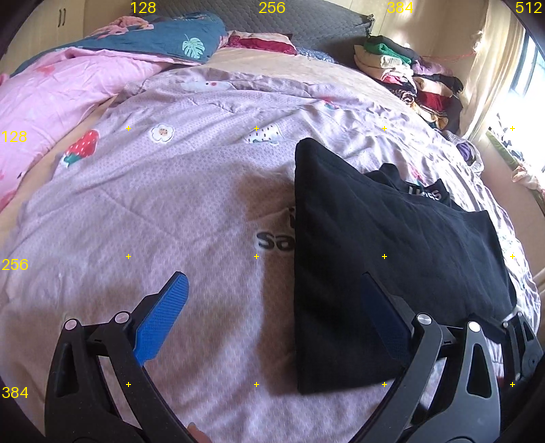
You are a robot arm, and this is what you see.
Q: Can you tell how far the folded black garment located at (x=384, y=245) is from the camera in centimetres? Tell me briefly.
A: Roughly 16.6 centimetres.
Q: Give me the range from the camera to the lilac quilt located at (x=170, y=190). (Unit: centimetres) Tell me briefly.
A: 18.3 centimetres from the camera.
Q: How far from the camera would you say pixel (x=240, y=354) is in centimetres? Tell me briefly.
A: Roughly 11.2 centimetres.
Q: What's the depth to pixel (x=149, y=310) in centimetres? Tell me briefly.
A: Roughly 7.1 centimetres from the viewpoint.
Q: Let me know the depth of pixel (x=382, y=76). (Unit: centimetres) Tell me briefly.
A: Close to 112.5 centimetres.
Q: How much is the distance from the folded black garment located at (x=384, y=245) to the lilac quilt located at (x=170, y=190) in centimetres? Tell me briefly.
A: Just about 20.4 centimetres.
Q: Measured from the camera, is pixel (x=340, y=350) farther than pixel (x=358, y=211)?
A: No.
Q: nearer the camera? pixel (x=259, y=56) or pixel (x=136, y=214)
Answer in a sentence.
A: It's pixel (x=136, y=214).
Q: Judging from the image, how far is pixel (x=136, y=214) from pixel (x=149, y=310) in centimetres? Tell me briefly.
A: Around 12.1 centimetres.
